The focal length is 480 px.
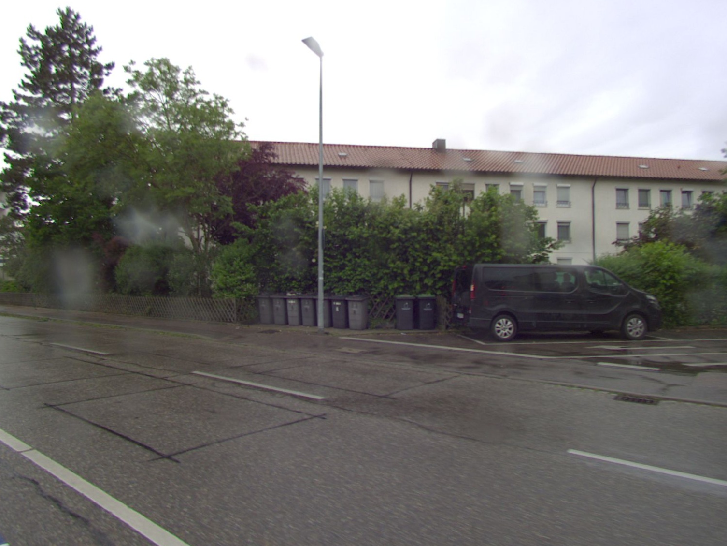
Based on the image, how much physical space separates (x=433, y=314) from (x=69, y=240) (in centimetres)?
1797

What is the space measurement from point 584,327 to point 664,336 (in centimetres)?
246

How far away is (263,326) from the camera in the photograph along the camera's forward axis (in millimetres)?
16039

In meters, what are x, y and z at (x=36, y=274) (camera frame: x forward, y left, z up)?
(25.78, 18.01, -0.10)

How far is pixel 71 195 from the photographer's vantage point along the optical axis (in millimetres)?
21863

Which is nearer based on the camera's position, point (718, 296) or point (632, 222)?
point (718, 296)

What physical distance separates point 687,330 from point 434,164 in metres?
22.6

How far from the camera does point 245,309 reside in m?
16.5

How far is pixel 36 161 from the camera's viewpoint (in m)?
26.4

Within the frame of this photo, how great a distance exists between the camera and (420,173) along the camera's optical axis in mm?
34462

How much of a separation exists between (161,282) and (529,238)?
1441cm

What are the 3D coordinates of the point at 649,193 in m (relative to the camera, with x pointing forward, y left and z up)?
(38.25, -22.06, 6.02)

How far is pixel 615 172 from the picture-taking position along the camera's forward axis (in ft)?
123

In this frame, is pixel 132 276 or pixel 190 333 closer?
pixel 190 333

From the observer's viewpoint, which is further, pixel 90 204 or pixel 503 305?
pixel 90 204

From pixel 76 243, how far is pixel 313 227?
1367 cm

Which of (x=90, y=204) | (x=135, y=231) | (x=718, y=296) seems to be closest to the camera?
(x=718, y=296)

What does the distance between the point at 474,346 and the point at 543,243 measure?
5.44 metres

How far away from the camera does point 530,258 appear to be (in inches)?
582

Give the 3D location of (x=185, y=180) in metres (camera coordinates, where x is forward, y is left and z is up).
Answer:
(17.47, 6.59, 3.34)

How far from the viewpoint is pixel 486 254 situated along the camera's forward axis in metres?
14.7

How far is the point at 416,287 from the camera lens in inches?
599

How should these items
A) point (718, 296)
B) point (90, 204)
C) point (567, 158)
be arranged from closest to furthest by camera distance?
point (718, 296), point (90, 204), point (567, 158)
